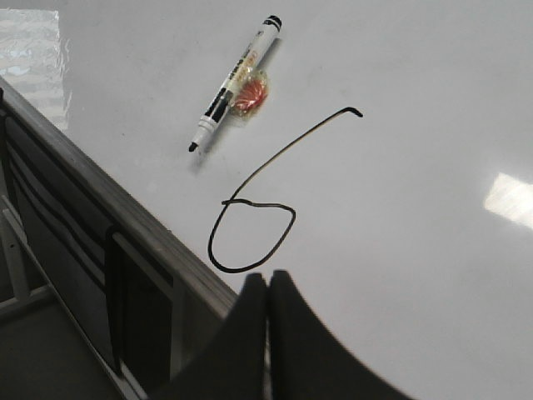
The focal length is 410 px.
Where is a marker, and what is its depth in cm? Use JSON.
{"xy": [230, 89], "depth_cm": 33.5}
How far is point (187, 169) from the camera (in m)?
0.34
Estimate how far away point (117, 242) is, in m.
0.42
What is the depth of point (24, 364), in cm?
112.5
